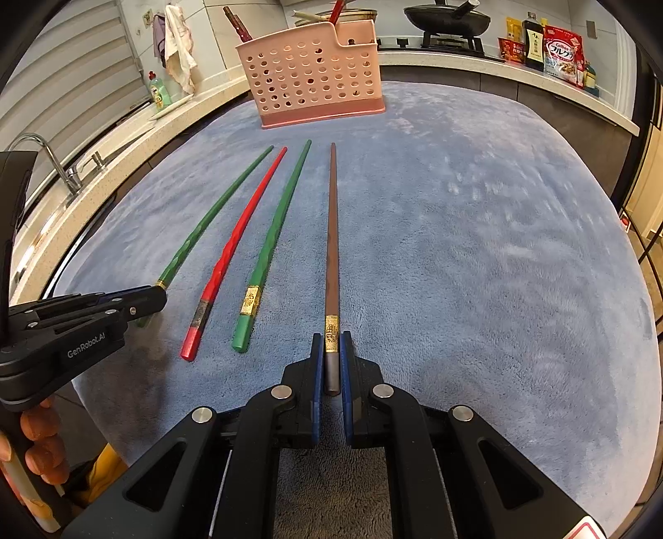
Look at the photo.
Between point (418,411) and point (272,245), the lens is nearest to point (418,411).
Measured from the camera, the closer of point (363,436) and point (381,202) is point (363,436).
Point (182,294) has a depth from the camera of 6.4 inches.
